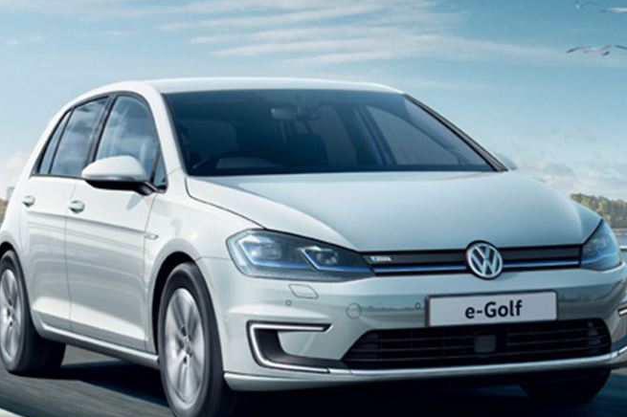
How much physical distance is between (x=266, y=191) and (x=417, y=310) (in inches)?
36.4

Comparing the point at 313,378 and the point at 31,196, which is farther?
the point at 31,196

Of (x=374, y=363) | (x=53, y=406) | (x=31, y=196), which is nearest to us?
(x=374, y=363)

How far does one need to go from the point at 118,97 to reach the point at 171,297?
1898 mm

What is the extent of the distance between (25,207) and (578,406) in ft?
11.4

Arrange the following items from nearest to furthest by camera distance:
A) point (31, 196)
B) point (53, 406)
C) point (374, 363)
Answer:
point (374, 363)
point (53, 406)
point (31, 196)

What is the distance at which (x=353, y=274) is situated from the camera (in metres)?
5.89

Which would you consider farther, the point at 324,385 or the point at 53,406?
the point at 53,406

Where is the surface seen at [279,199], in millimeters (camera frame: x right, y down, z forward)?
(-138, -37, 6251)

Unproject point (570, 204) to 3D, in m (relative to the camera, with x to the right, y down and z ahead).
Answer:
(1.12, -0.02, 6.62)

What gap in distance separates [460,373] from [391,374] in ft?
0.90

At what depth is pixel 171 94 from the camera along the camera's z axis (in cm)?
755

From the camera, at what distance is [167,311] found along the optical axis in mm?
6628

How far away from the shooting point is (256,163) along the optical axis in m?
6.99

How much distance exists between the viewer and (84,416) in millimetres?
7055

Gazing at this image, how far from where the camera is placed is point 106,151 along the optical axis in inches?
316

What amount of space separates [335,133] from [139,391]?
5.70ft

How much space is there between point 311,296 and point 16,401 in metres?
2.35

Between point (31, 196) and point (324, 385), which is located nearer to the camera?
point (324, 385)

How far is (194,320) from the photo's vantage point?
251 inches

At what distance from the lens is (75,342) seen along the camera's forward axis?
7973 millimetres

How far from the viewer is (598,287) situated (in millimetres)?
6207

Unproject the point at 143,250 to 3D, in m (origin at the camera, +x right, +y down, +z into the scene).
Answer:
(-0.77, 0.19, 6.85)
